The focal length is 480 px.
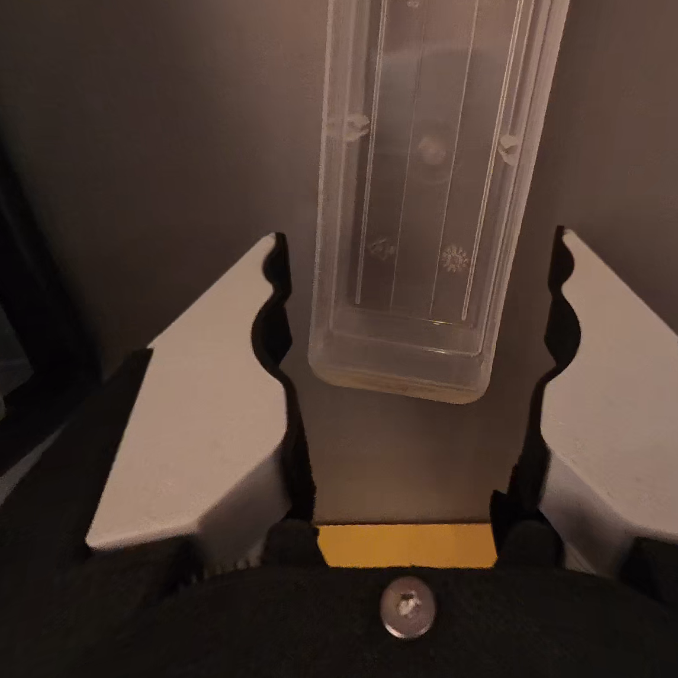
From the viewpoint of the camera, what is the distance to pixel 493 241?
0.16 meters

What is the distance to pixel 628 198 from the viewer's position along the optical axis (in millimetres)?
141

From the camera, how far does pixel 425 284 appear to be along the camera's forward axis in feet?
0.57

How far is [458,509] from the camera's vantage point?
22.3 centimetres

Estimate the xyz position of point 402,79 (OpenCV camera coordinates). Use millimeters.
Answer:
(20, -83, 141)

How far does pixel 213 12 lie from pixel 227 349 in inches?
4.58

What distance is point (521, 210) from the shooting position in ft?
0.48

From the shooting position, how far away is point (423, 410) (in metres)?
0.20

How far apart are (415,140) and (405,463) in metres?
0.14

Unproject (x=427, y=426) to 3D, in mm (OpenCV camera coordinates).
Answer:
(39, 35, 204)

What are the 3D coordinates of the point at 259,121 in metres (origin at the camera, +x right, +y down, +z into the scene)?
(-0.026, -0.074, 0.159)

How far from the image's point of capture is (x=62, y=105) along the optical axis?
6.78 inches

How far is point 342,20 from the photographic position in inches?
4.81

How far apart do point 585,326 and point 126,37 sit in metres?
0.17

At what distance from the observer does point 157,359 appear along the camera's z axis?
0.10 meters

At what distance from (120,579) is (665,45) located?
0.17m
